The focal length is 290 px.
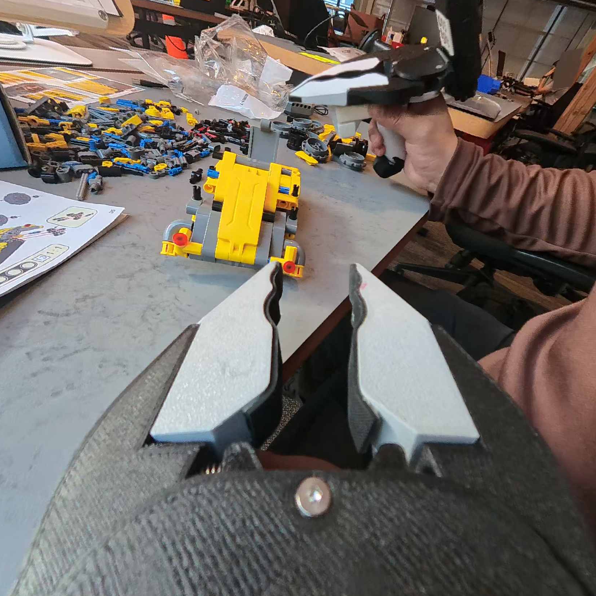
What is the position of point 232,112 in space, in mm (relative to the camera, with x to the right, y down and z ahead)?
(-106, -308, 488)

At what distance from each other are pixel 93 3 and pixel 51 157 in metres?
0.39

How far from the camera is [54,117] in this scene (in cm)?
31.7

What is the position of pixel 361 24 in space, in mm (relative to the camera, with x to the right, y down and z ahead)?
(712, -3016, 3121)

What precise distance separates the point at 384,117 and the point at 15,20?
48.8cm

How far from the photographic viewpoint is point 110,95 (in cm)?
42.5

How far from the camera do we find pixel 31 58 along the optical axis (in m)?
0.47

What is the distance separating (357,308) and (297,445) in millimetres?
237

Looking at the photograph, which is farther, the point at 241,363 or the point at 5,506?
the point at 5,506

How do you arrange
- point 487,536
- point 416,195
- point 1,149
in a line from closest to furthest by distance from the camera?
point 487,536 → point 1,149 → point 416,195

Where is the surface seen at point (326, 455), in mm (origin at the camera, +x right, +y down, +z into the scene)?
(26, 134, 250)

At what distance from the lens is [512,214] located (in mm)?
325

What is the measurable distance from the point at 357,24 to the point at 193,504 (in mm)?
4421

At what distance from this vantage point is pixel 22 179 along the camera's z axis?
0.24 meters

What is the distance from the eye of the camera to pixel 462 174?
1.059ft

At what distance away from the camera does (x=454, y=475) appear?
5.5cm

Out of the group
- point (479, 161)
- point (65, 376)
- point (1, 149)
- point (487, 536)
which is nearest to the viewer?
point (487, 536)

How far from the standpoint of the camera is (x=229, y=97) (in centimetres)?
48.9

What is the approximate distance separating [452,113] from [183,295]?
652 millimetres

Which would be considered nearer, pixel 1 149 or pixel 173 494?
pixel 173 494

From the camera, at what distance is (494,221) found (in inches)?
13.44

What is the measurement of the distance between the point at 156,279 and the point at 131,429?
0.14 meters

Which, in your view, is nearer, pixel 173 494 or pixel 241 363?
pixel 173 494
